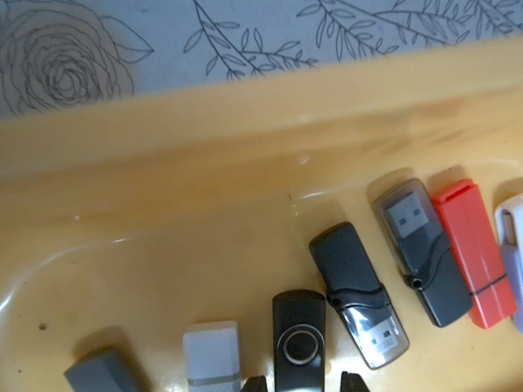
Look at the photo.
will need to grip the usb flash drive at x=404, y=210, how wide is it
Answer:
0.020 meters.
What is the real-world size of the usb flash drive at x=404, y=210 at its longest?
Answer:
0.054 meters.
Could you estimate how far the white flash drive at x=522, y=213 is from the camera?
Answer:
0.101 meters.
